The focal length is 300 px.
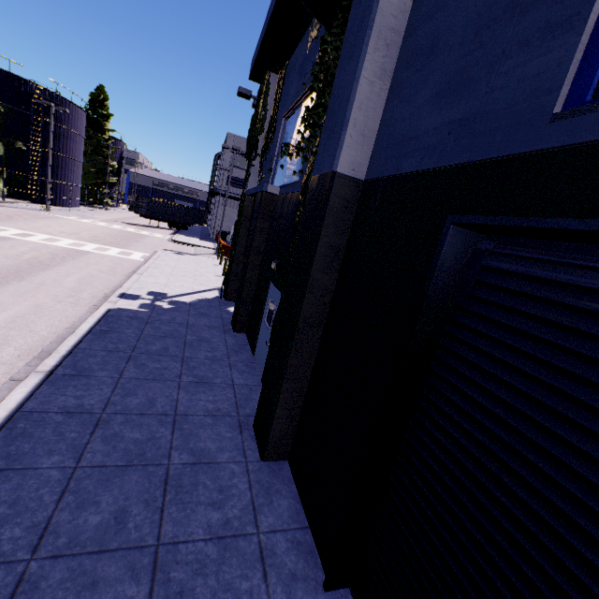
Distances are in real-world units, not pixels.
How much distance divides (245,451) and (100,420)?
2622mm

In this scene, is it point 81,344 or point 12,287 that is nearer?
point 81,344

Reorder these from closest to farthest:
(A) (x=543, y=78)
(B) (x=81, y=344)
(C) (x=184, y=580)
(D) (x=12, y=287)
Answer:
(A) (x=543, y=78), (C) (x=184, y=580), (B) (x=81, y=344), (D) (x=12, y=287)

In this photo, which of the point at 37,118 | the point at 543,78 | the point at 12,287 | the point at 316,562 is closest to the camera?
the point at 543,78

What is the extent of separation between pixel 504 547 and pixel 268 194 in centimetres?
960

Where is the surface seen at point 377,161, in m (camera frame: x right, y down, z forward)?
(1.07, -1.90, 4.11)

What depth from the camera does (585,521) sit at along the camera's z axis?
177cm

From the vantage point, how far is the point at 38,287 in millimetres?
11133

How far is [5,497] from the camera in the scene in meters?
3.74

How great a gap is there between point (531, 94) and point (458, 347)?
205 centimetres

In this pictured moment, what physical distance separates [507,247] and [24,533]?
19.3 ft

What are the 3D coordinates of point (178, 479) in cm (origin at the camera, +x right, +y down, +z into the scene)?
(-184, 274, 455)

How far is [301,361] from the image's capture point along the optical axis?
495 centimetres

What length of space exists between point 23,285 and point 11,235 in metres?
10.4

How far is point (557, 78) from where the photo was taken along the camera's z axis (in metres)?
2.05

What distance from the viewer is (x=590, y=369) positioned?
186 cm

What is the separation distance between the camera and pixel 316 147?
16.6 ft

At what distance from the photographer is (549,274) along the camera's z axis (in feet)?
7.09

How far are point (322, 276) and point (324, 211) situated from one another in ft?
3.19

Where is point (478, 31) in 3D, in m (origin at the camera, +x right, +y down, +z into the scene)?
(1.66, -2.49, 2.78)

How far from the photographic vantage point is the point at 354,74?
13.3 feet

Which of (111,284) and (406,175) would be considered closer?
(406,175)

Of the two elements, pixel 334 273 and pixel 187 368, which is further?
pixel 187 368
